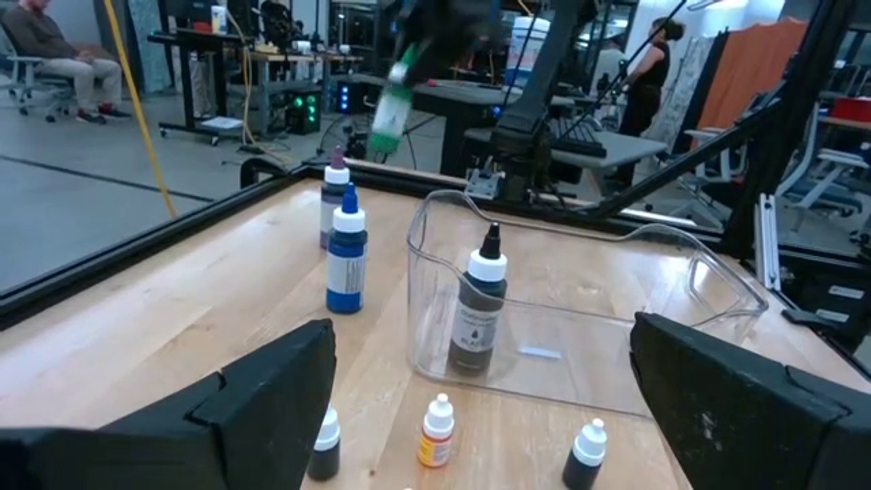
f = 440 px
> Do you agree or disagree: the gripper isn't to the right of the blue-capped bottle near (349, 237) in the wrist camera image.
Disagree
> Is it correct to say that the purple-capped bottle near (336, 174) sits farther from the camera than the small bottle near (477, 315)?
Yes
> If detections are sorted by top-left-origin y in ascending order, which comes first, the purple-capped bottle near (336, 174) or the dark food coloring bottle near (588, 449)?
The purple-capped bottle
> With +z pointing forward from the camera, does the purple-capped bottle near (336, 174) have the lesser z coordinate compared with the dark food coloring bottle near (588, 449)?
No
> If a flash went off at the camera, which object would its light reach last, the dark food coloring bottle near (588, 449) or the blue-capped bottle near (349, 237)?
The blue-capped bottle
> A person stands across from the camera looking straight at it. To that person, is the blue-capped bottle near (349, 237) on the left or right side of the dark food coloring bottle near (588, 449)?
Right
